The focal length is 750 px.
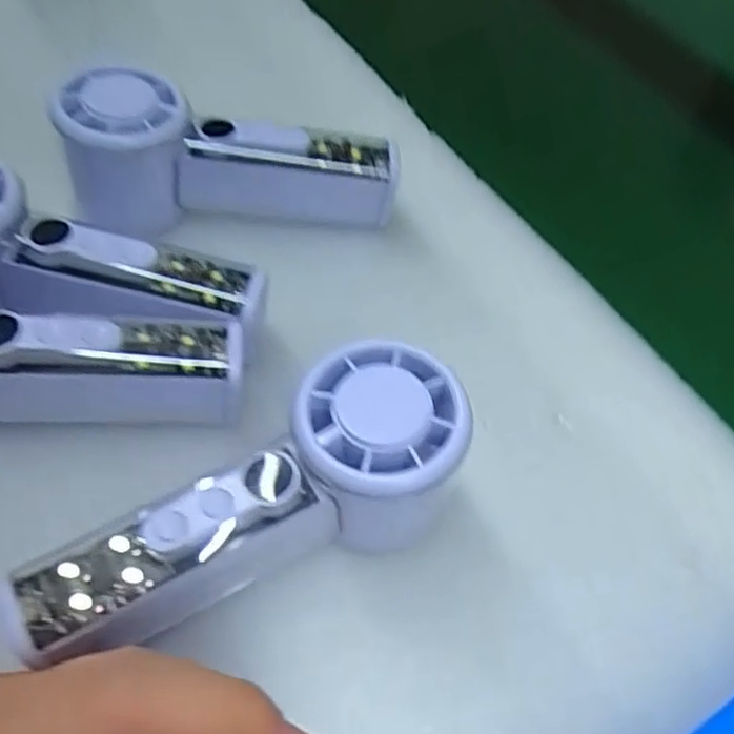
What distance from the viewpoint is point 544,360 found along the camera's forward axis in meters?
0.360

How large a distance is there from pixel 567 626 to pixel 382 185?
0.204 m

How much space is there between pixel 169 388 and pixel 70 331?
0.130ft

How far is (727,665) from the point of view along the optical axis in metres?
0.262

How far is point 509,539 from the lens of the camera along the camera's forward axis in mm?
278

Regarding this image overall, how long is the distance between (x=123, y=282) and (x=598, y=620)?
0.218 meters

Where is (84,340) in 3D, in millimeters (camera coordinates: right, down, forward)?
(-100, -10, 266)

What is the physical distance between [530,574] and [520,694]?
0.137 feet

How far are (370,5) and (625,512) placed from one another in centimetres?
40.6

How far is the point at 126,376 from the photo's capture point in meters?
0.268

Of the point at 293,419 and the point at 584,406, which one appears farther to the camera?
the point at 584,406

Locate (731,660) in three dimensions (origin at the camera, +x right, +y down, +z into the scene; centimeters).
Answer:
(12.9, 10.4, 26.4)

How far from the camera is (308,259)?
38.6 cm

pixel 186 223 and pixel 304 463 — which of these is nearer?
pixel 304 463

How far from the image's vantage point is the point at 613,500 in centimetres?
29.5

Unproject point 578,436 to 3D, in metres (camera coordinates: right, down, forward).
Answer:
(0.089, 0.029, 0.314)

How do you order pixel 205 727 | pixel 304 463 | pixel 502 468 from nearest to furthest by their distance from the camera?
pixel 205 727
pixel 304 463
pixel 502 468

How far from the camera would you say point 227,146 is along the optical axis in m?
0.336

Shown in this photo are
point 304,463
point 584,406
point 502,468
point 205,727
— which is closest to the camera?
point 205,727

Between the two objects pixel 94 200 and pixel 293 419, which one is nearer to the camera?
pixel 293 419

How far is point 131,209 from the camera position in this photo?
0.356 meters

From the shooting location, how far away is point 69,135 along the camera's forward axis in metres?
0.316

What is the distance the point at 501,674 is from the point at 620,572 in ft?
0.207
